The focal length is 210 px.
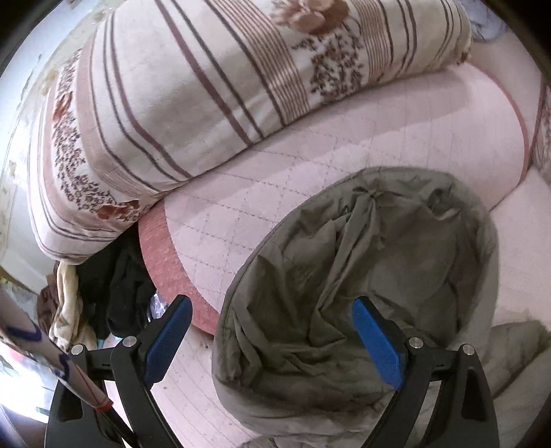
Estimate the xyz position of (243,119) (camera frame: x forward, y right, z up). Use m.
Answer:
(0.170, -0.025, 0.106)

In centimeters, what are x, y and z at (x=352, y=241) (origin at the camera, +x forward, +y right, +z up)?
(17.1, 6.8, -0.4)

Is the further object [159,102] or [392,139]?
[392,139]

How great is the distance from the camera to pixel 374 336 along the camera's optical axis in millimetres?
79

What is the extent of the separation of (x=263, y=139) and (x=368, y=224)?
13.6 cm

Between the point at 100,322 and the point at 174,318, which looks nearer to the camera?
the point at 174,318

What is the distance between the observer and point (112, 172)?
0.522 ft

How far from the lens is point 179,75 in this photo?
0.385 feet

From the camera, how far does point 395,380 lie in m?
0.055

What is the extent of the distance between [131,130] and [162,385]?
17.54 inches

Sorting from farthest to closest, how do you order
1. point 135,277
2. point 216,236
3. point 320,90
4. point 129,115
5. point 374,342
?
1. point 135,277
2. point 216,236
3. point 320,90
4. point 129,115
5. point 374,342

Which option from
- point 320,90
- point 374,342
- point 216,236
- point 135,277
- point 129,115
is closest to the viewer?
point 374,342

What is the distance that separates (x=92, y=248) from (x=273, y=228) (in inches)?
11.56

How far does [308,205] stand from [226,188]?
0.290ft

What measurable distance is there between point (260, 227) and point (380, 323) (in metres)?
0.150

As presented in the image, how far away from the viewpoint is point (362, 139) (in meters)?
0.183

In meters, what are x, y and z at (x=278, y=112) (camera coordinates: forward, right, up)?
(0.175, 0.006, 0.116)

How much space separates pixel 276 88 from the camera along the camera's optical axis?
149 millimetres

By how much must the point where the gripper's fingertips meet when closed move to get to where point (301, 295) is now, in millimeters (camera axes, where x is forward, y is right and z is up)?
(55, 26, -16)

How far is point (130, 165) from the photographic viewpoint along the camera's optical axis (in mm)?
163

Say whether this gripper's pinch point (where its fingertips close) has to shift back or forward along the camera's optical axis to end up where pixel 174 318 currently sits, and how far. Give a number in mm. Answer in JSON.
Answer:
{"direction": "back", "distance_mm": 43}

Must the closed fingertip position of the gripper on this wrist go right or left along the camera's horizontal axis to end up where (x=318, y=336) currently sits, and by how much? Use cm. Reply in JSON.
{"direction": "right", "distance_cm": 4.2}

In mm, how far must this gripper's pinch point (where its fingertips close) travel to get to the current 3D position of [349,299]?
90

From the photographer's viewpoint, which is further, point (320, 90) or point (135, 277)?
point (135, 277)

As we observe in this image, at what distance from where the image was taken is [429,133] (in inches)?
6.54

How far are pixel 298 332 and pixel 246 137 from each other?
0.192 metres

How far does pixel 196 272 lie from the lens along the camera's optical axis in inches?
9.17
